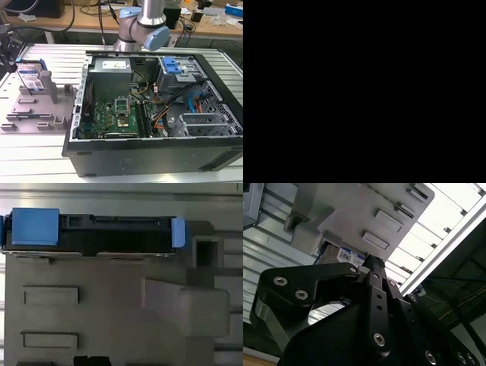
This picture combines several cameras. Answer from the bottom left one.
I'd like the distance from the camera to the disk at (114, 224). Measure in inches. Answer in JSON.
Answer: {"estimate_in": 7.2}
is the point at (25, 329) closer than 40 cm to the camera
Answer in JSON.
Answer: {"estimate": true}
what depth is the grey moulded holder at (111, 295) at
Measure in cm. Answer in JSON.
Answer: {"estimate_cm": 33.1}
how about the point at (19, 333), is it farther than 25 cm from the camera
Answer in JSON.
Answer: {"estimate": true}
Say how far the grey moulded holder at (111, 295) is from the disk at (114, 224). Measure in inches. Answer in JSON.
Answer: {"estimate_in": 6.2}
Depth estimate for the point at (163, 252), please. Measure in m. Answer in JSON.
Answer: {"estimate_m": 0.186}
